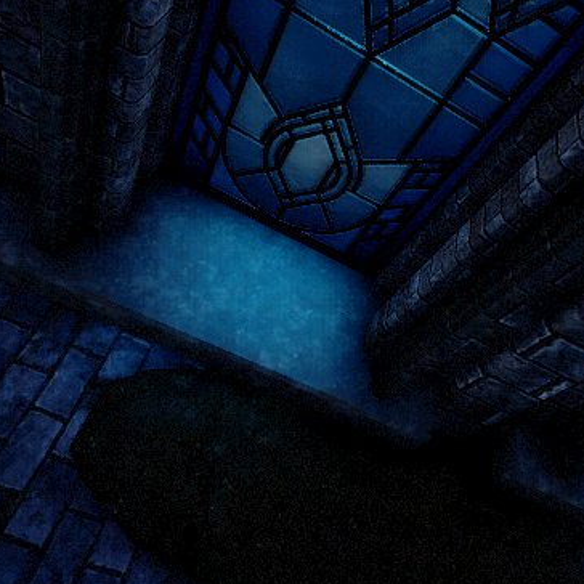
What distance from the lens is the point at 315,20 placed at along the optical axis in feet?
6.55

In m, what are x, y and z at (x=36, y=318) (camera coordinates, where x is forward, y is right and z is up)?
(2.93, -1.35, -0.14)

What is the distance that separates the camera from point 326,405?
2682 mm

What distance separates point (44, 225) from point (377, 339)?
1.63m

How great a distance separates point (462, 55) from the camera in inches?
75.6

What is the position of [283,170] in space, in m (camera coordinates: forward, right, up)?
(2.60, -0.03, 0.61)

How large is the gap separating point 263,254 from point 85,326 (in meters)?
1.07

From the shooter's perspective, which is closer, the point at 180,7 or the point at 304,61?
the point at 180,7

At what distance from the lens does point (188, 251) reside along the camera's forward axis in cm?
270

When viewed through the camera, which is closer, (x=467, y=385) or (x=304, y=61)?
(x=304, y=61)

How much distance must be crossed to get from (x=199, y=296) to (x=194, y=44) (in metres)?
1.13

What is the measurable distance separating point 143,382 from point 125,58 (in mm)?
1708

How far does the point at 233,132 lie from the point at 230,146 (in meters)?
0.09

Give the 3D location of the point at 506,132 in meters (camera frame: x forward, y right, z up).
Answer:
(2.10, 0.92, 0.68)

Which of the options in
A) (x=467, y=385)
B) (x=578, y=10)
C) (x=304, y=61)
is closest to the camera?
(x=578, y=10)

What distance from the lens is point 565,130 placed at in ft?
5.60

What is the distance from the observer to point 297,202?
2.73 metres

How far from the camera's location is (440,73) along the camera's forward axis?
2.00 metres

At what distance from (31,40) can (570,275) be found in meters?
2.27

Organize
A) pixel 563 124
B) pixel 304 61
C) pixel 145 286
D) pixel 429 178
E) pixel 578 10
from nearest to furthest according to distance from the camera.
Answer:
pixel 578 10 → pixel 563 124 → pixel 304 61 → pixel 429 178 → pixel 145 286

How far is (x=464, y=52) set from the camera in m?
1.91

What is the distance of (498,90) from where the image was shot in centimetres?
198

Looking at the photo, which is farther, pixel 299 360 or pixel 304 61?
pixel 299 360
